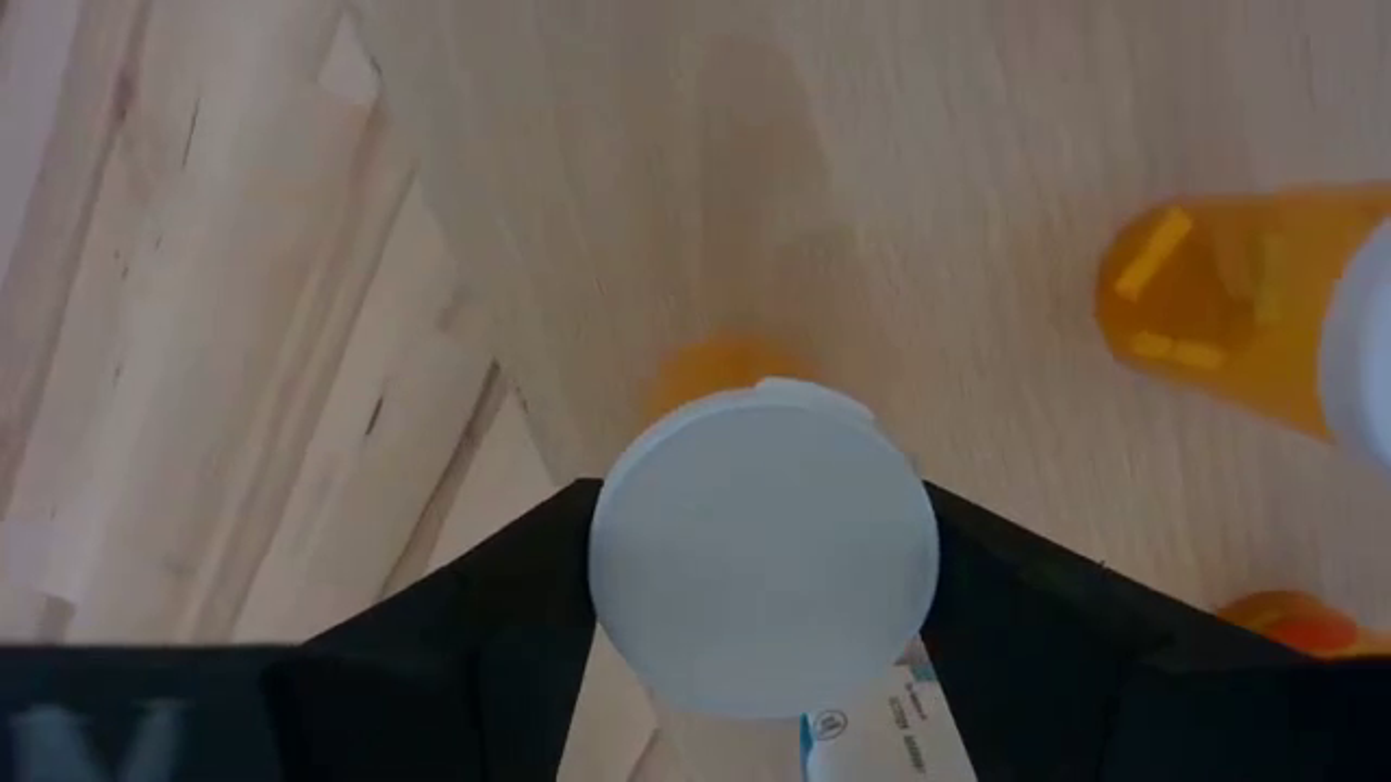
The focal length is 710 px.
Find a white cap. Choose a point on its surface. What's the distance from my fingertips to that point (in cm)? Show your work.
Where the fingertips would meet: at (765, 521), depth ≈ 11.0 cm
White cap: at (766, 533), depth ≈ 8.9 cm
Forward = object depth − fingertip depth = 8.9 − 11.0 = -2.1 cm
Right of the fingertips ≈ -0.2 cm
Down from the fingertips ≈ -0.2 cm
Total distance = √(forward² + right² + down²) = √((-2.1)² + (-0.2)² + (-0.2)²) = 2.1 cm
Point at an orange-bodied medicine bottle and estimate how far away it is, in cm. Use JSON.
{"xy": [1244, 285], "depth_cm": 12.2}
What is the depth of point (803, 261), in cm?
15.1
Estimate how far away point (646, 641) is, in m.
0.092
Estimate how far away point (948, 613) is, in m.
0.091
